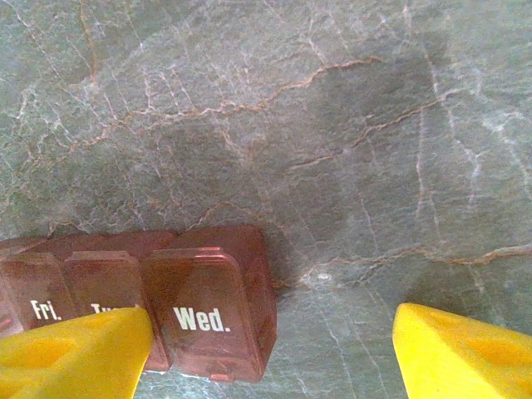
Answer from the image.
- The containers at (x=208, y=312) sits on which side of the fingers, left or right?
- Left for the containers at (x=208, y=312).
